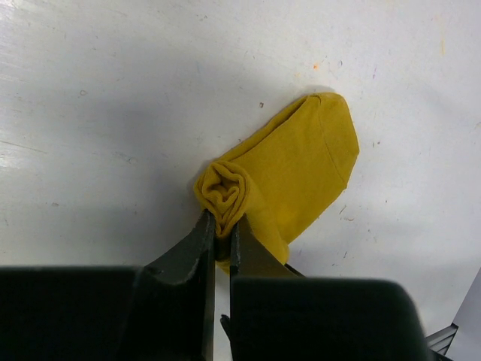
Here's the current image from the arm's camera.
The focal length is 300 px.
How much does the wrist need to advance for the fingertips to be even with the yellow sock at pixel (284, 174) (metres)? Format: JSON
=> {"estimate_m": 0.038}
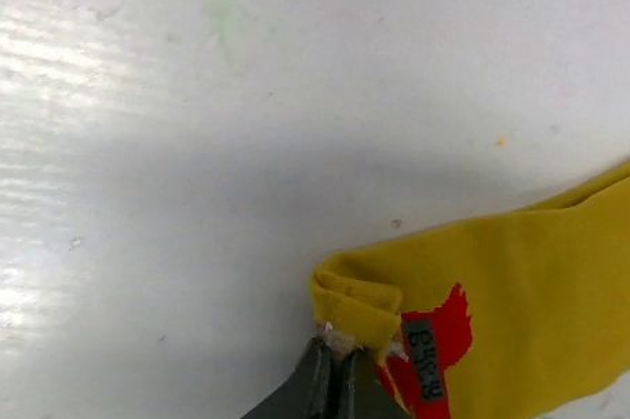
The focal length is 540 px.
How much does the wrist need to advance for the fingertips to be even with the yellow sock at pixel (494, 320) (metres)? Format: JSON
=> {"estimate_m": 0.028}
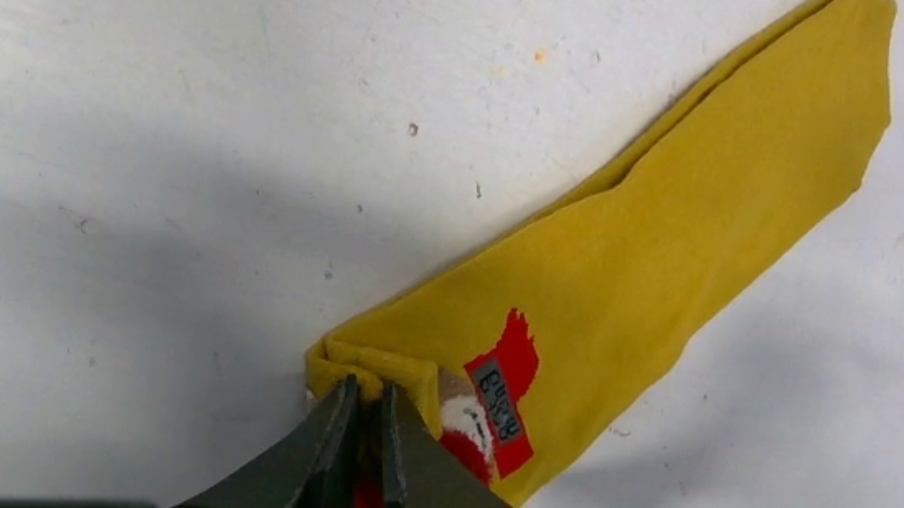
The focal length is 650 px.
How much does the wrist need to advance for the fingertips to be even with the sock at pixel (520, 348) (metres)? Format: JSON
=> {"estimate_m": 0.025}
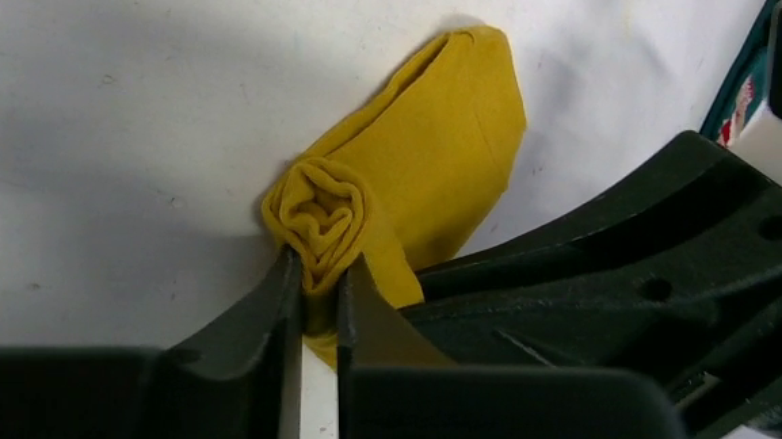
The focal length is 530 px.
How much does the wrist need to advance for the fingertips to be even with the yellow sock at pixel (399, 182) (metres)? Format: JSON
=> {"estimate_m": 0.036}
